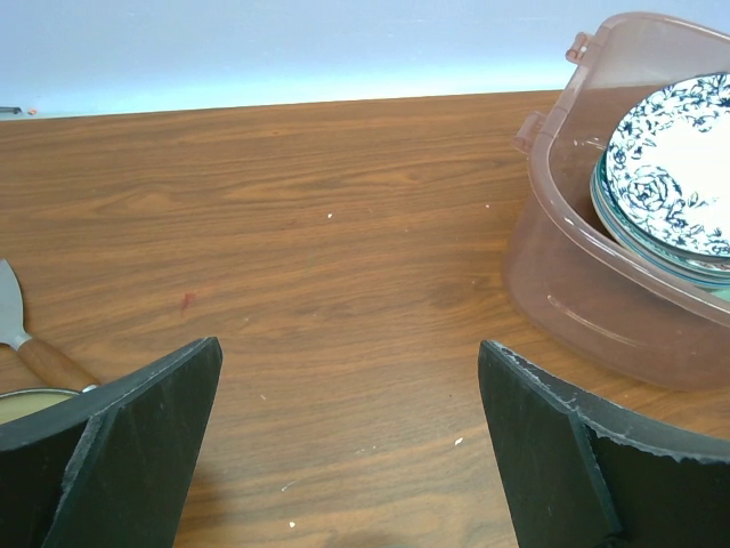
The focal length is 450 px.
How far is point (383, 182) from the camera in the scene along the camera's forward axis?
1.771 ft

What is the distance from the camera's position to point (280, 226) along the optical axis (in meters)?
0.488

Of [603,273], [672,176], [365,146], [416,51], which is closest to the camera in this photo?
[603,273]

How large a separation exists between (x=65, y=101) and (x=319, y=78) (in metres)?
0.327

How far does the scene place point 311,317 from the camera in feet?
1.416

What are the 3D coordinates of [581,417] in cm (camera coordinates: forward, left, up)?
(8.3, -3.9, -2.6)

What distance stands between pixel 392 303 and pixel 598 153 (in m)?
0.385

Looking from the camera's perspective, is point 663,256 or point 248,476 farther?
point 663,256

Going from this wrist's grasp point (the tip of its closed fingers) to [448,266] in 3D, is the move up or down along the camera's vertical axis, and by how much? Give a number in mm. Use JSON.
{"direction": "up", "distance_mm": 36}

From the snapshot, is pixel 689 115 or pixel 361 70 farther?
pixel 361 70

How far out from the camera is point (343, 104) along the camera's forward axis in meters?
0.616

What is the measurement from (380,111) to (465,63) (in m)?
0.158

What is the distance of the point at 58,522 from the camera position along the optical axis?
0.235ft

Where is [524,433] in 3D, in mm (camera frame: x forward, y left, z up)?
(106, -36, -37)

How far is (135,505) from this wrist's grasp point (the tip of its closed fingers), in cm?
7.3

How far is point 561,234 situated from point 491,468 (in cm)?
20.1

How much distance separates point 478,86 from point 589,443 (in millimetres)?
686

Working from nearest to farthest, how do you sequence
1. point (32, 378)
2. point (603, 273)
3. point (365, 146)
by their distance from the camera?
point (603, 273) → point (32, 378) → point (365, 146)

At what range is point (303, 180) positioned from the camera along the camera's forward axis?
1.734 ft

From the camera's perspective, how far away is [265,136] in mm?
565

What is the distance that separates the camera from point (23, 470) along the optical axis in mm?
64

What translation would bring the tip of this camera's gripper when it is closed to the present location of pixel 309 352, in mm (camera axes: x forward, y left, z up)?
(264, 50, -44)

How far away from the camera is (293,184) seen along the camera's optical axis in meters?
0.524

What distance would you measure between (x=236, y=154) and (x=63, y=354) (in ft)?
0.950

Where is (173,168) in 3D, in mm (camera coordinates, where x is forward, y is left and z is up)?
(520, 233, 129)

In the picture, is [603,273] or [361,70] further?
[361,70]

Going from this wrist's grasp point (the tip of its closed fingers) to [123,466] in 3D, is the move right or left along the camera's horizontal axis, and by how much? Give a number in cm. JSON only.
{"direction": "left", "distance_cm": 4.3}
